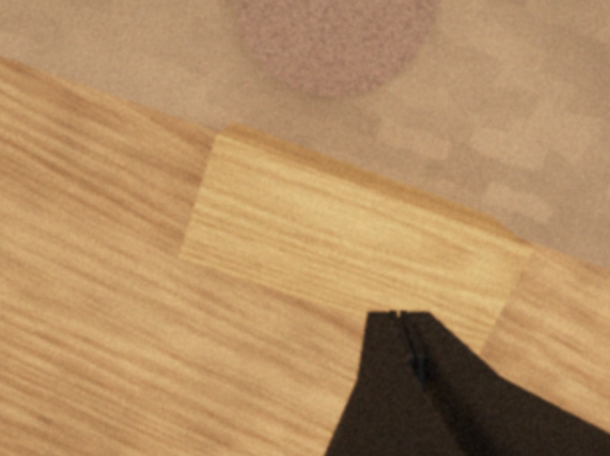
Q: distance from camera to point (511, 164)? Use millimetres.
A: 304 mm
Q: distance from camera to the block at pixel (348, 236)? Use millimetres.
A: 248 mm
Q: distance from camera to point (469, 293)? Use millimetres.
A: 256 mm
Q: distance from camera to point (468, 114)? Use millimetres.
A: 297 mm
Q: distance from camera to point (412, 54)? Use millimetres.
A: 284 mm
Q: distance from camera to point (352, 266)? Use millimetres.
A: 252 mm
